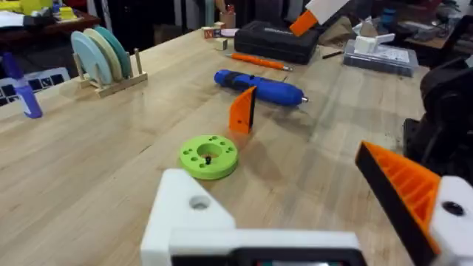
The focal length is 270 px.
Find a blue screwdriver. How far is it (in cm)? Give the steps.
Location: (278, 92)
Edges: (214, 76), (307, 100)
Apparent size = √((307 - 214)² + (100 - 76)²) = 96 px
Actual size ≈ 21.5 cm
Distance from the camera = focal length · actual size / apparent size = 270 · 21.5 / 96 = 60.5 cm
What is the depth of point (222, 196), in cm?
36.8
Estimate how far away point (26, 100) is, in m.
0.474
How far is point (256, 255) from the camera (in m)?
0.105
